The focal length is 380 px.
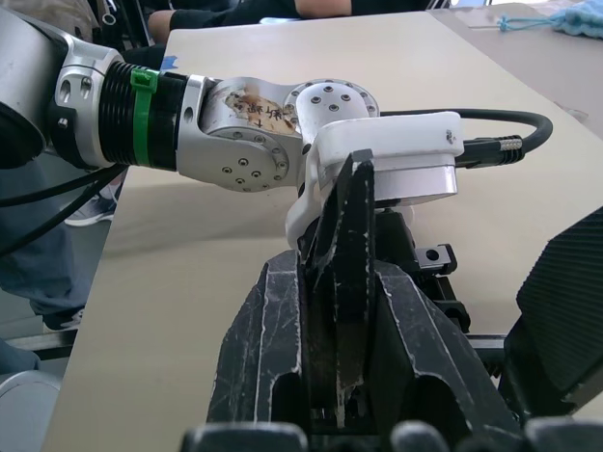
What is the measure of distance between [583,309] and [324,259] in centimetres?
5.5

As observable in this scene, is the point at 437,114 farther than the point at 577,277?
Yes

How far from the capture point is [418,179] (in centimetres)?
11.4

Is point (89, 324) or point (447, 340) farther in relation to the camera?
point (89, 324)

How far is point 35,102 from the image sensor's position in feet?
0.607

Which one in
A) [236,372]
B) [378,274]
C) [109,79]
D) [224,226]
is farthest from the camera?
[224,226]

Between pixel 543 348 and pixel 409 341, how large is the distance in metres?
0.051

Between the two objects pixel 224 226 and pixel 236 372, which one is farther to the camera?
pixel 224 226

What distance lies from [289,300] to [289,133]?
0.507 ft

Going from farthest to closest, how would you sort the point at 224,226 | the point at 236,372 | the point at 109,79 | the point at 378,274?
1. the point at 224,226
2. the point at 109,79
3. the point at 378,274
4. the point at 236,372

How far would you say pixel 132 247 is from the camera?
248mm

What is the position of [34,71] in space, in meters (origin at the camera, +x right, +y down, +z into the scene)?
(-0.131, -0.076, 0.185)

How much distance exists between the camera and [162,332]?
0.661ft

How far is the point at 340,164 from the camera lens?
0.113 meters

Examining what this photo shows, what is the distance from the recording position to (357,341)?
74mm

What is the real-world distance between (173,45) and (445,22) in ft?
1.283

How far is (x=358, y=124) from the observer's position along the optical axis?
114 millimetres

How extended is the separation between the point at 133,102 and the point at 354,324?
17.8 cm

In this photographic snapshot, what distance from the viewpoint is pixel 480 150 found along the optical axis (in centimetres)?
13.0

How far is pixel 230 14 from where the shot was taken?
1120 millimetres

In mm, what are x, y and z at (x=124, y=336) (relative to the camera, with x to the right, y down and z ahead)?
(-93, 59, 200)

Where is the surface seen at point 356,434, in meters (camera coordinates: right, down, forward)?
(0.011, 0.043, 0.077)

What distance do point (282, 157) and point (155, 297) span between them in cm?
10.9
